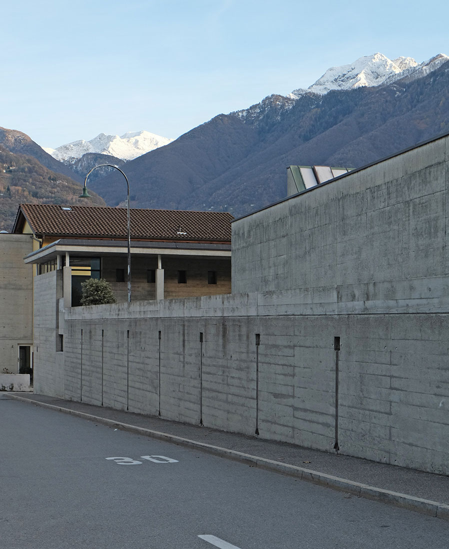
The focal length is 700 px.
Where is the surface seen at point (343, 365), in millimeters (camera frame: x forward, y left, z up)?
(13719, -2321, -1766)

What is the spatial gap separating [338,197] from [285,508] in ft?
54.3

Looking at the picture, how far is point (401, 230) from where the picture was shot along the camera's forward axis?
2081cm

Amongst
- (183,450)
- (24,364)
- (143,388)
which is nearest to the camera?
(183,450)

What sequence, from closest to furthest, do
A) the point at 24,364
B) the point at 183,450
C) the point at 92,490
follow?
the point at 92,490 < the point at 183,450 < the point at 24,364

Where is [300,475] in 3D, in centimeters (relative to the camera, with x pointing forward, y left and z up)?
(1162, -125, -333)

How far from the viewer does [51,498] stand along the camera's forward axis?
10.2 m

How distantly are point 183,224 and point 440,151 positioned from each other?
36.6 m

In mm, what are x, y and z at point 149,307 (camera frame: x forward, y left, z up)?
(25828, 2758, -1200)

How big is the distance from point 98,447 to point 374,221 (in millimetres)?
11257

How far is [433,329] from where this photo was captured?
440 inches

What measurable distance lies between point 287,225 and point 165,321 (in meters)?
7.36

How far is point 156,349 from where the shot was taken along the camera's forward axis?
82.5 feet

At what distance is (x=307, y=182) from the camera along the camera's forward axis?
38375 millimetres

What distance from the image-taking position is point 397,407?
473 inches

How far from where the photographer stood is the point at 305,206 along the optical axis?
27.1 metres

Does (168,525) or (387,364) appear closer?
(168,525)

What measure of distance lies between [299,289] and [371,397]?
3.45 m

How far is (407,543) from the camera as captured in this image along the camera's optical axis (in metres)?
7.62

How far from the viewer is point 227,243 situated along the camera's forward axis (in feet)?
169

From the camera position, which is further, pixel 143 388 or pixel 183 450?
pixel 143 388

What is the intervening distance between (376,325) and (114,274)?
112ft
